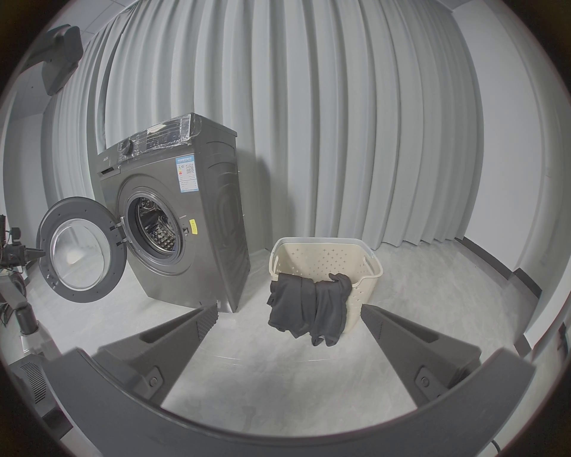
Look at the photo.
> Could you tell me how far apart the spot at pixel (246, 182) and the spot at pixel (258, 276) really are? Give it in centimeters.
Straight line: 61.1 cm.
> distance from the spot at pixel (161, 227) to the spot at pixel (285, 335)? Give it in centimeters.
Roughly 92.8 cm.
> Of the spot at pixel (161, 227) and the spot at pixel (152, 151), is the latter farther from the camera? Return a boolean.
False
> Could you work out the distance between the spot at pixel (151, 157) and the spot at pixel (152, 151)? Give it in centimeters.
About 2.3 cm.
